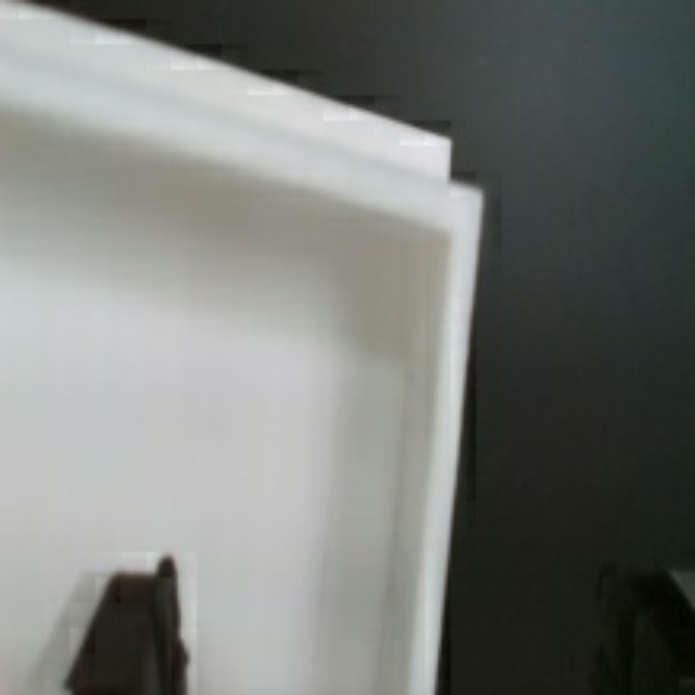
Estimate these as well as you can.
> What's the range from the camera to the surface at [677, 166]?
20.6 cm
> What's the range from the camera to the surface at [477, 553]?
20.6 cm
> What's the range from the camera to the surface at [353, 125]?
16.5 cm
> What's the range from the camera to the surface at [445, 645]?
20.7 cm
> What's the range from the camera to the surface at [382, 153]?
16.6 cm
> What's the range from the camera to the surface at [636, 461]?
21.0 cm
